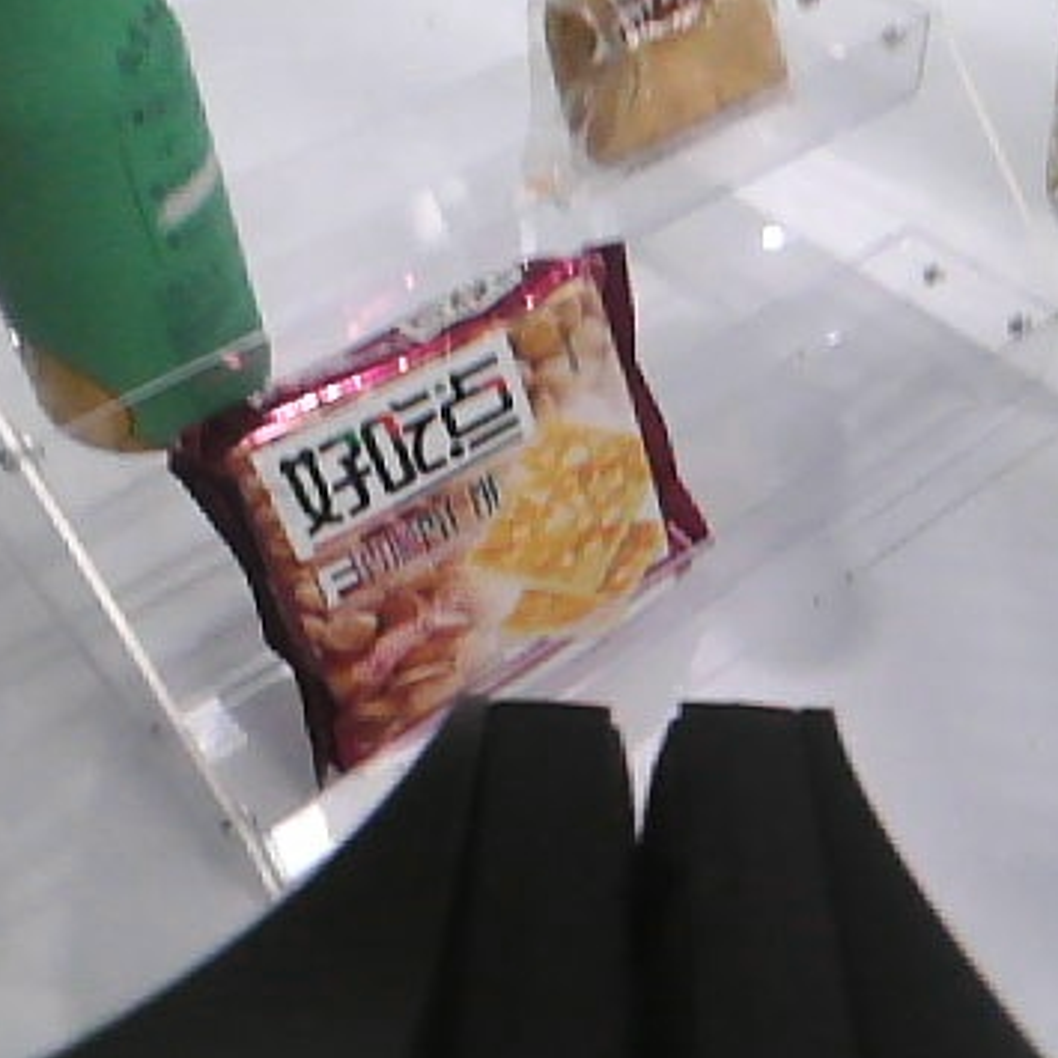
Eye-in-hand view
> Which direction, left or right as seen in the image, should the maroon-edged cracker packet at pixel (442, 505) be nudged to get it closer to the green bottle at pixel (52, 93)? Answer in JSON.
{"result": "left"}
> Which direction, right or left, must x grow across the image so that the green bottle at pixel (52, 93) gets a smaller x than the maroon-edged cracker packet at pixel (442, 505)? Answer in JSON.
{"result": "right"}
